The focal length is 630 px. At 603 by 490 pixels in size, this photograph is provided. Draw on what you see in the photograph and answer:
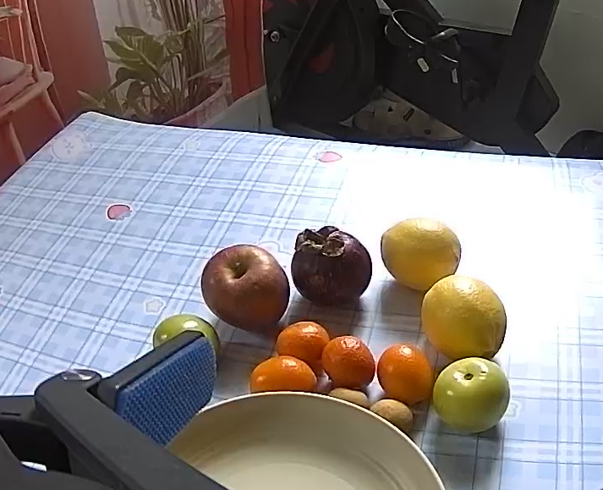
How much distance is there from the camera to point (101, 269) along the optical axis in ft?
1.852

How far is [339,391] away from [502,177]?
0.309 metres

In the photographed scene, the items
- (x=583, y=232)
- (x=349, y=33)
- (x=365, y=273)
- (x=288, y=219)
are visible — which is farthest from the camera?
(x=349, y=33)

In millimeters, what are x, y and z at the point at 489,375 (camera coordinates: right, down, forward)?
(114, 82, 374)

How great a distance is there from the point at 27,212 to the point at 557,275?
1.768 ft

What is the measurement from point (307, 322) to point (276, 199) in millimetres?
195

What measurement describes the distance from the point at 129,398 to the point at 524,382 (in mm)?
367

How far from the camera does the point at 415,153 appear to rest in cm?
65.8

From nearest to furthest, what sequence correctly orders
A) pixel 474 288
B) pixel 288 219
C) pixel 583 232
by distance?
pixel 474 288
pixel 583 232
pixel 288 219

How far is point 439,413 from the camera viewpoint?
385 millimetres

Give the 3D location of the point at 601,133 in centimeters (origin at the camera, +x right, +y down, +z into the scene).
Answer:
(69.7, -25.6, 133.9)

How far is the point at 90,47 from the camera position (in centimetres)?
109.6

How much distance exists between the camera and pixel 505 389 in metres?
0.373

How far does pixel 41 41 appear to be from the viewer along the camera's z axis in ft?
3.329

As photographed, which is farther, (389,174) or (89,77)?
(89,77)

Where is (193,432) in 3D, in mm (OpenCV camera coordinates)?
(-73, 122, 396)

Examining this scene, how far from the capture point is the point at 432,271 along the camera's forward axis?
47.0cm

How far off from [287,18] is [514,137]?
0.595m

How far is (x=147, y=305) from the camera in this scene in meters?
0.523

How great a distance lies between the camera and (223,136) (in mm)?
722

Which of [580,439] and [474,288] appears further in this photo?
[474,288]

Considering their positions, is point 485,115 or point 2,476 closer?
point 2,476

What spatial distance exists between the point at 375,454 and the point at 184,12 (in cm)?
106.0
